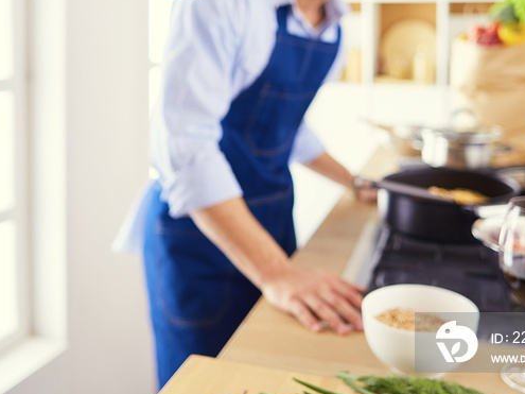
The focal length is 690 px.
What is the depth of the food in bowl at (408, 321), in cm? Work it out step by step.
Opposite edges: (377, 315), (441, 325)
Real size: about 8.3 cm
Apparent size = sqrt((441 - 377)^2 + (325 - 315)^2) = 65 px
Depth = focal length * real size / apparent size = 690 * 8.3 / 65 = 88.1 cm
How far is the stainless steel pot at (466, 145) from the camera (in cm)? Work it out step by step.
Opposite edges: (421, 149), (496, 147)
Real size: about 19.1 cm
Apparent size = sqrt((496 - 421)^2 + (149 - 147)^2) = 75 px
Depth = focal length * real size / apparent size = 690 * 19.1 / 75 = 175.7 cm
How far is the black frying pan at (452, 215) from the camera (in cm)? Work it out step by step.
Opposite edges: (378, 190), (507, 204)
Real size: about 24.6 cm
Apparent size = sqrt((507 - 378)^2 + (204 - 190)^2) = 130 px
Depth = focal length * real size / apparent size = 690 * 24.6 / 130 = 130.6 cm
